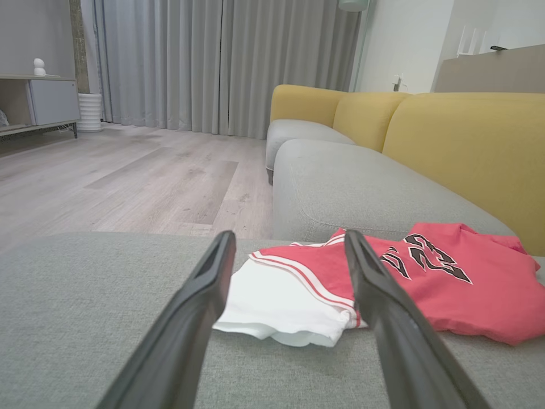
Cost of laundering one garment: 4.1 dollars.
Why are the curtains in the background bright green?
The curtains in the background are not bright green; they are grey.
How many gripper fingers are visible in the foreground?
Two gripper fingers are visible in the foreground.
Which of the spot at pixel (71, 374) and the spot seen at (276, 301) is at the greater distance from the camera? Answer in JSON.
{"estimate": "spot seen at (276, 301)"}
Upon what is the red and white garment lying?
On the grey seating surface
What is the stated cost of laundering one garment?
The stated cost of laundering one garment is 4.1 dollars.
